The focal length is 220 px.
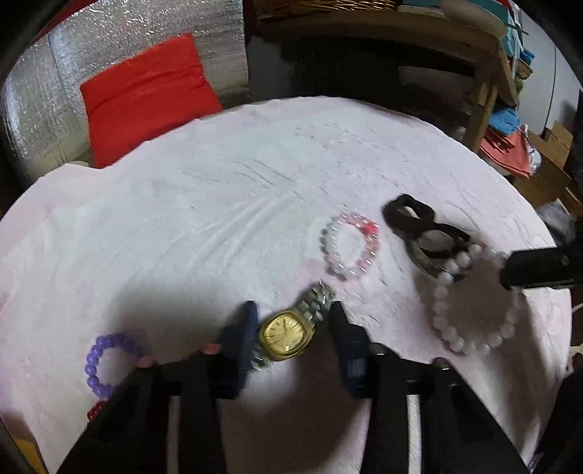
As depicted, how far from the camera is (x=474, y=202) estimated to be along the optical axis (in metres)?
0.19

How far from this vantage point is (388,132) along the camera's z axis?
294mm

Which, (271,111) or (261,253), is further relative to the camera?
(271,111)

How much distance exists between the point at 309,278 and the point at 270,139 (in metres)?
0.22

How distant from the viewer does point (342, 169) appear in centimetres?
21.7

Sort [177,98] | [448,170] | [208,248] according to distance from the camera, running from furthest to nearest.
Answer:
[177,98], [448,170], [208,248]

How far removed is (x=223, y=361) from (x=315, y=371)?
0.171 feet

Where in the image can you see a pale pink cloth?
(219, 226)

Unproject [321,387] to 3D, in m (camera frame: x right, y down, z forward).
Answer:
(0.016, 0.070, 0.099)

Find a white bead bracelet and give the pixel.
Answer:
(474, 310)

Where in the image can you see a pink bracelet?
[350, 248]

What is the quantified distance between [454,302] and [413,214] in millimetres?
86

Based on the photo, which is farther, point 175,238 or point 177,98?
point 177,98

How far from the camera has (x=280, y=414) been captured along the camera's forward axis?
9.1 centimetres

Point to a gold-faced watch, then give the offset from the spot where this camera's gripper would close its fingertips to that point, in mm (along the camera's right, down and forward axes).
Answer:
[288, 334], offset (-1, 8, -22)

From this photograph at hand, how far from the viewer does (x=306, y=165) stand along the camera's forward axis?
0.728 feet

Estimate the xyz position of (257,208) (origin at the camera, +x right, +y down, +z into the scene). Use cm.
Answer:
(-2.7, -3.5, 18.0)

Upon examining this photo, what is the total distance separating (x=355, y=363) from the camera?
0.08m

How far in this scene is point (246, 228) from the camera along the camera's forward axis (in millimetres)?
166

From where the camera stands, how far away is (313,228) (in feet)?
0.53

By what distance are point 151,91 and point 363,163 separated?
0.60 m
